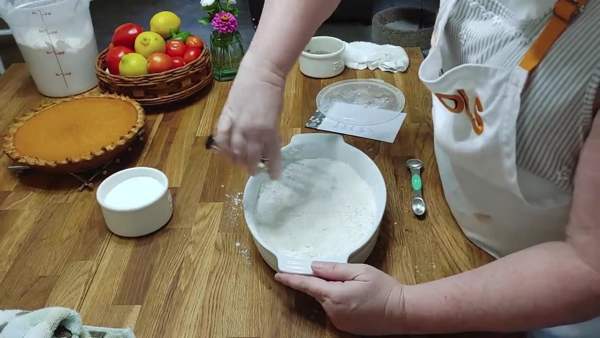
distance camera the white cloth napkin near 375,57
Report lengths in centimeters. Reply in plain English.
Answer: The white cloth napkin near 375,57 has a depth from the camera of 138.5 cm.
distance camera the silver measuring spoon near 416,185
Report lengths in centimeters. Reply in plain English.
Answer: The silver measuring spoon near 416,185 has a depth from the camera of 109.6 cm.
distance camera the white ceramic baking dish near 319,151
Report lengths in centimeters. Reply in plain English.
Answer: The white ceramic baking dish near 319,151 has a depth from the camera of 110.9 cm.
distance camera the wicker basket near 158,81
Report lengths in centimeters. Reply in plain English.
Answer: The wicker basket near 158,81 has a depth from the camera of 125.6 cm.
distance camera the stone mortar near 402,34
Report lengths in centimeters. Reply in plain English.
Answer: The stone mortar near 402,34 has a depth from the camera of 193.0 cm.
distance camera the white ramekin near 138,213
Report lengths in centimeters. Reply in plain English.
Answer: The white ramekin near 138,213 has a depth from the camera of 101.7 cm.
